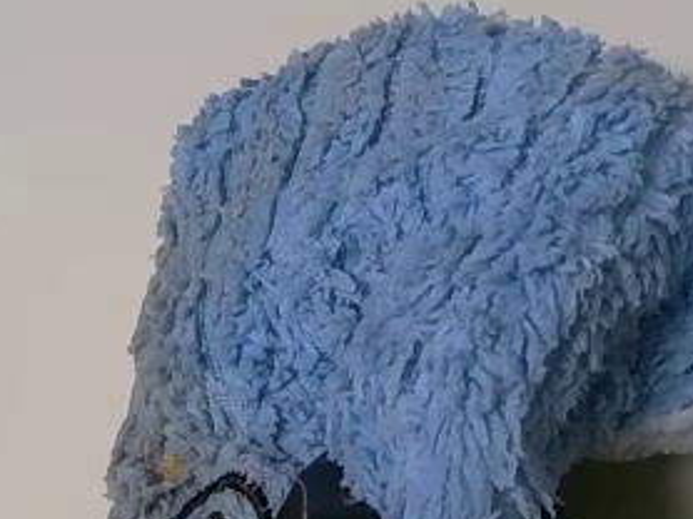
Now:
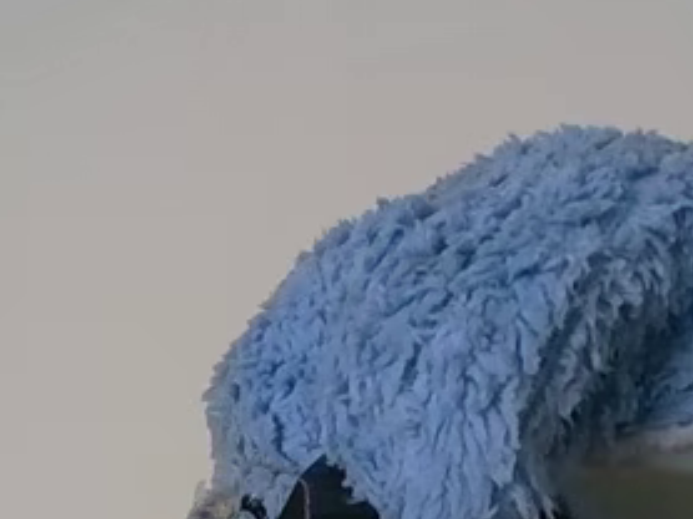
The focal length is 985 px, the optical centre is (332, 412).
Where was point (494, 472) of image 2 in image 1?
moved
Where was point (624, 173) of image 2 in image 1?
moved
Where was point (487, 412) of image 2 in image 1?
moved
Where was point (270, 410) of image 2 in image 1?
moved
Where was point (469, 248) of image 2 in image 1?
moved
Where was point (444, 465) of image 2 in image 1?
moved
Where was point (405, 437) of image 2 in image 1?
moved
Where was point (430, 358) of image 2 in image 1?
moved
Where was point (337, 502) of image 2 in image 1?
on the gripper
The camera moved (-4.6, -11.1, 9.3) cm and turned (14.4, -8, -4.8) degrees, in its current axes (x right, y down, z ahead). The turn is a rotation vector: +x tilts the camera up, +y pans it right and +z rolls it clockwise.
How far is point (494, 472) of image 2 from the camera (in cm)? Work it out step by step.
Same point in image 1: it moved, so can't triangulate
Estimated depth ~ 9.2 cm
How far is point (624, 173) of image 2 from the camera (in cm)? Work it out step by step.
Same point in image 1: it moved, so can't triangulate
Estimated depth ~ 10.5 cm
